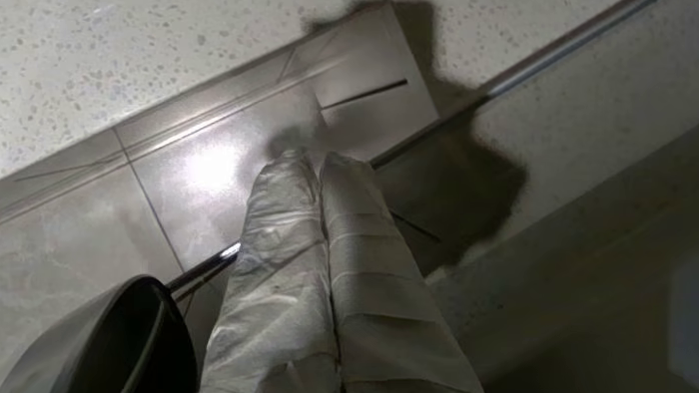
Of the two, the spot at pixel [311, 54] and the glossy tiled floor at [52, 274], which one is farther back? the glossy tiled floor at [52, 274]
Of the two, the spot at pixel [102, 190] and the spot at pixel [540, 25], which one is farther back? the spot at pixel [102, 190]
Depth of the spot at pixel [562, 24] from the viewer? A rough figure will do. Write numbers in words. thirty-eight centimetres
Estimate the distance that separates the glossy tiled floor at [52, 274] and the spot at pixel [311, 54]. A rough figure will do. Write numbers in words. ninety-one centimetres
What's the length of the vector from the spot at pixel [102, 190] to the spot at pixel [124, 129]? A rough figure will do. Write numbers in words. seventy-eight centimetres
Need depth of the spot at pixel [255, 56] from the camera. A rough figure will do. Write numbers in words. thirty-seven centimetres
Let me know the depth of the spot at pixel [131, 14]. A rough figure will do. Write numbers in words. thirty-six centimetres
